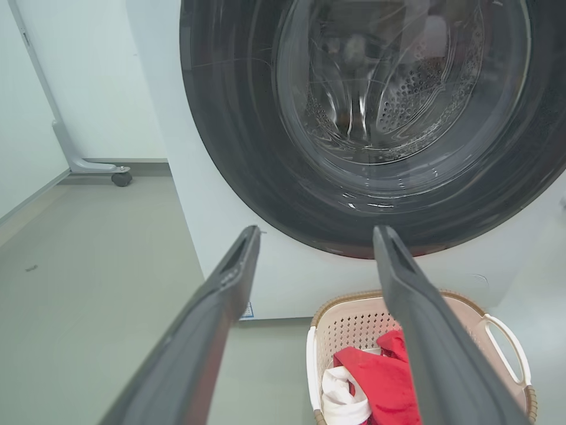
Q: how much further is pixel 99,405 than pixel 452,193 from the cam
Report lengths in mm.
A: About 98 mm.
Q: Need depth of pixel 144,170 from the camera. Report lengths in mm.
A: Maybe 1203 mm.
Q: Find the depth of the basket seen at 349,325. Report lengths in mm.
A: The basket seen at 349,325 sits about 487 mm away.
Q: What's the distance to pixel 474,85 from the camera position, in mm?
A: Around 354 mm.
